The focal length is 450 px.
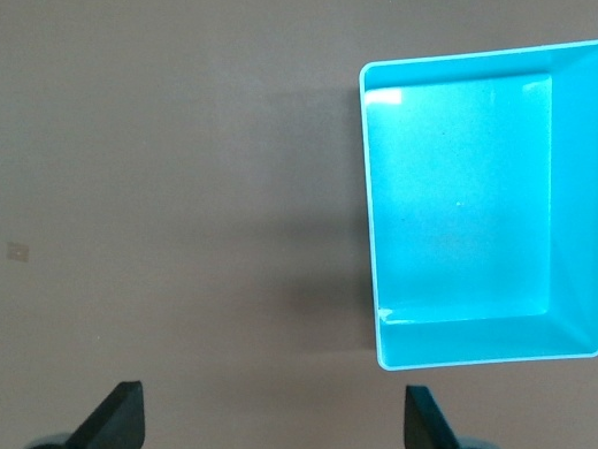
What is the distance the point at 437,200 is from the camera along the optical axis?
0.542m

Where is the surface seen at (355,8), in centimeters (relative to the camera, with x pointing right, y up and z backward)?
(6.6, 24.9, -51.5)

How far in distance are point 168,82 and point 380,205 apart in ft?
0.973

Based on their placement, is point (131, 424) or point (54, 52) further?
point (54, 52)

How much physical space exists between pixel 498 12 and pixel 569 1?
0.260 ft

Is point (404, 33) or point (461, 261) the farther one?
point (461, 261)

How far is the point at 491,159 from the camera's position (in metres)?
0.530

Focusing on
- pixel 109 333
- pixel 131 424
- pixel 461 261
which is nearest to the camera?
pixel 131 424

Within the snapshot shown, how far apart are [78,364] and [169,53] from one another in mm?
430

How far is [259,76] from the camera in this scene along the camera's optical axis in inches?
21.01

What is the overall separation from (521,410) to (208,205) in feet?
1.620

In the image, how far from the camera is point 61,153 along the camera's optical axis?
564mm

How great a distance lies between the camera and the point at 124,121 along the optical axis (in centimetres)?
55.2

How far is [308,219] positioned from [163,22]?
0.951 feet

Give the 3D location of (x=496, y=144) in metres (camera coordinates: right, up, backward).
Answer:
(0.235, 0.095, -0.527)

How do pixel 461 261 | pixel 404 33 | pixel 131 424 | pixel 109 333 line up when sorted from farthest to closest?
pixel 109 333 > pixel 461 261 > pixel 404 33 > pixel 131 424

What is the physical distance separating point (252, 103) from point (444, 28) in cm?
23.9

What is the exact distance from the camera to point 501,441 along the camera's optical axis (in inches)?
23.22

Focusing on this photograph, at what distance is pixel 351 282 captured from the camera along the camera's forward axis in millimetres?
567

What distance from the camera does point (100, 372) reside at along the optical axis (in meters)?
0.610

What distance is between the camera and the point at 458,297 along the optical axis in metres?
0.560

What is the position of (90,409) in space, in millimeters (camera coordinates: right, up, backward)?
(-293, -260, -620)

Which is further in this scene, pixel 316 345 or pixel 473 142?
pixel 316 345
